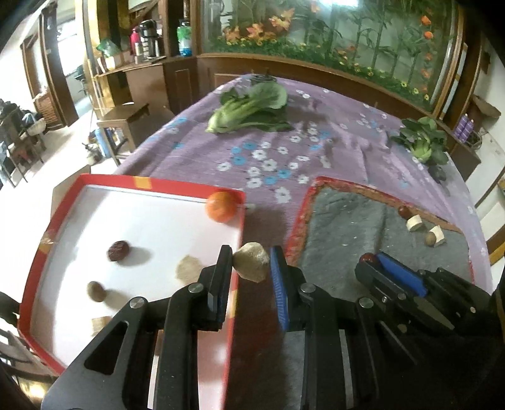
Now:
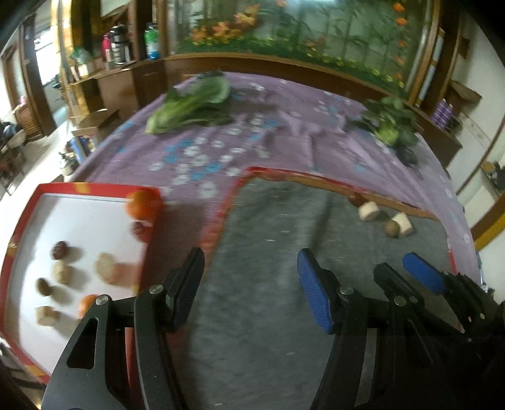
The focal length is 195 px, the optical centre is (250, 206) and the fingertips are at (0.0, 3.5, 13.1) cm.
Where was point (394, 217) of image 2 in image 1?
[432, 229]
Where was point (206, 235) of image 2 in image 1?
[291, 239]
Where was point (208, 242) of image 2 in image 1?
[293, 245]
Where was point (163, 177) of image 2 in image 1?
[233, 178]
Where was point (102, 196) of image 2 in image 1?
[167, 193]
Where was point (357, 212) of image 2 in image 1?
[405, 223]
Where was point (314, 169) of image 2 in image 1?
[368, 182]
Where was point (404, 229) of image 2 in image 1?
[439, 240]
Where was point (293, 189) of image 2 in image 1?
[357, 200]
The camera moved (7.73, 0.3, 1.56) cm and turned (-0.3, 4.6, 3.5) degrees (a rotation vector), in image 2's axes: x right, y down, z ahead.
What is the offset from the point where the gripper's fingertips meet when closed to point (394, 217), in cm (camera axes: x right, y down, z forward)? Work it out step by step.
Match in image 1: (432, 229)
Lens distortion: too large to triangulate
Depth ~ 22.1 cm
Right of the camera ~ 20.6 cm
Down from the camera ~ 1.7 cm
Offset = (right, down, depth) - fingertips = (20.6, 1.7, 22.1) - (0.0, 3.5, 13.1) = (20.6, -1.8, 9.0) cm
Is that point where the fingertips would close? no
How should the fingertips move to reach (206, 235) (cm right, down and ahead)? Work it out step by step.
Match in image 1: (291, 239)
Lens distortion: small
Without the rotation = (291, 239) rotated by (0.3, -4.6, -3.5) degrees = (277, 235)
Shift in x = 277 - 206 = 71 px
Pixels from centre = 277 - 250 = 27 px
Depth = (focal length * move right - pixels from centre * move ahead) / shift = (195 * 7.73 - 27 * 1.56) / 71 = (1507.35 - 42.12) / 71 = 1465.23 / 71 = 20.6 cm
Right of the camera = (x - centre x) * depth / focal length = (206 - 250) * 20.6 / 195 = -4.6 cm
Down from the camera = (y - centre y) * depth / focal length = (235 - 206) * 20.6 / 195 = 3.1 cm
Offset = (right, down, depth) - fingertips = (-4.6, 3.1, 20.6) - (0.0, 3.5, 13.1) = (-4.6, -0.4, 7.5) cm
Is that point where the fingertips would close? no
